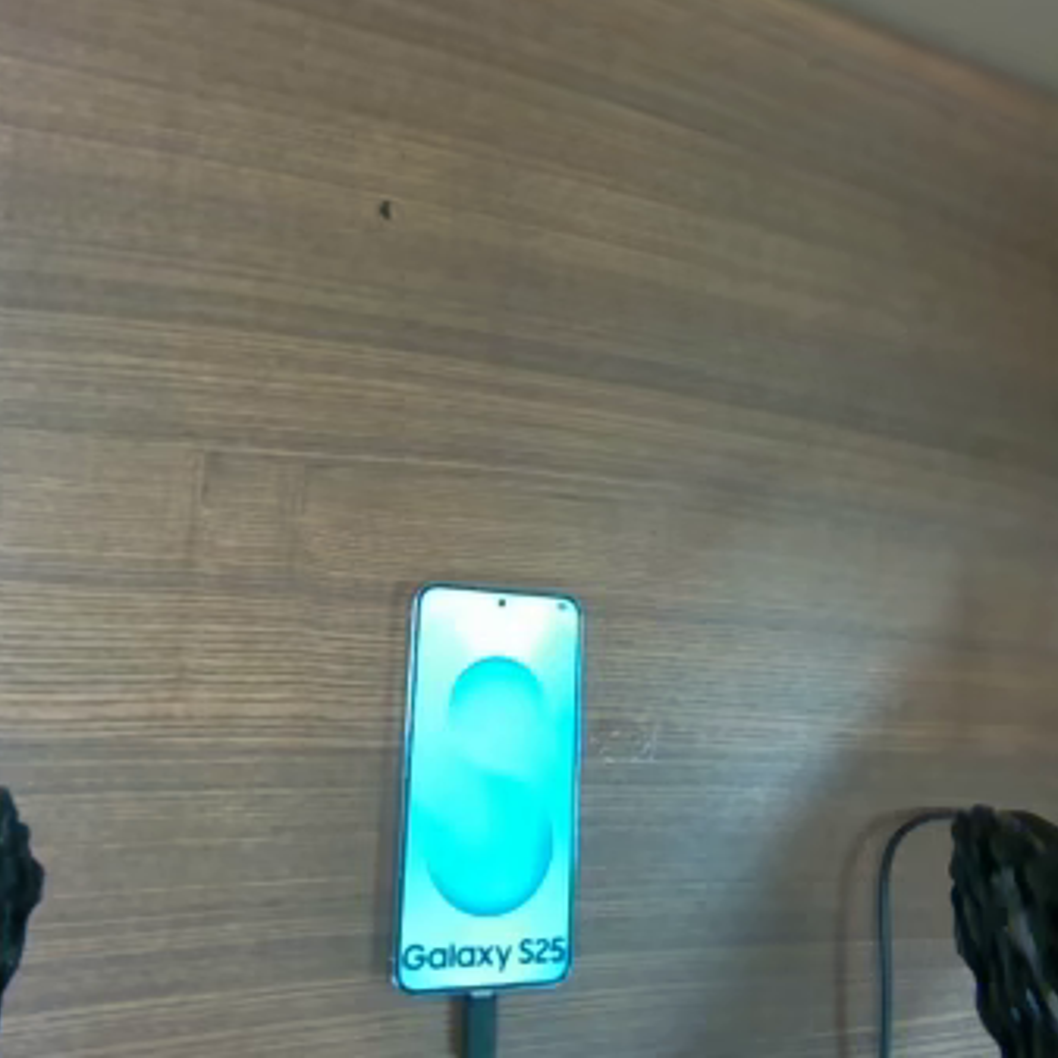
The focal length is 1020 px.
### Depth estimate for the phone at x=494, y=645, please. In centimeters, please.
Approximately 39 centimeters.

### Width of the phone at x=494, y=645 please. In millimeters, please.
Approximately 68 millimeters.

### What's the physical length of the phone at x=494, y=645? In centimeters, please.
Approximately 14 centimeters.

